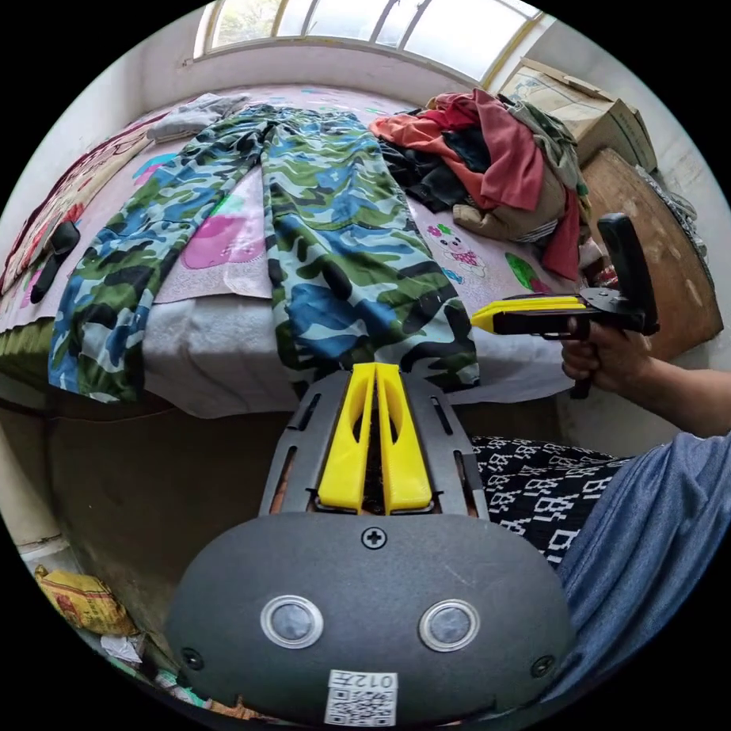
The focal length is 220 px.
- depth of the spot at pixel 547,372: 17.1 inches
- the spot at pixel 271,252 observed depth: 10.1 inches
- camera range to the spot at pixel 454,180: 17.2 inches
